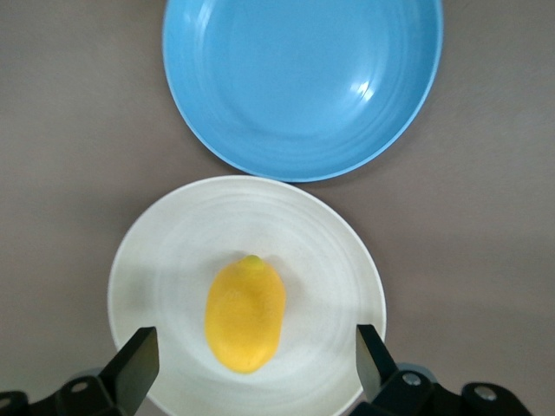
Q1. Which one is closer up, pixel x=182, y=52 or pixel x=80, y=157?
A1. Pixel x=182, y=52

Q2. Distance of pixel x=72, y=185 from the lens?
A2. 300 millimetres

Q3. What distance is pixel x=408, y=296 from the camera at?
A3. 277 millimetres

